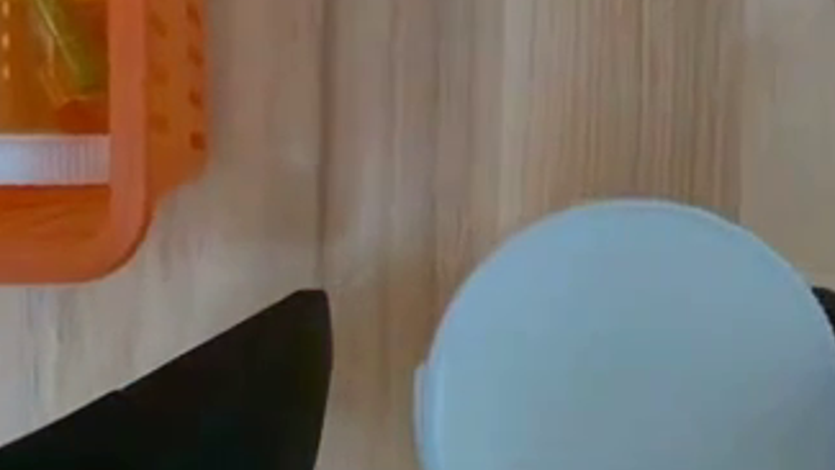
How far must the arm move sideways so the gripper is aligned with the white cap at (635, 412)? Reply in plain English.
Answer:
Just about 0.005 meters right.
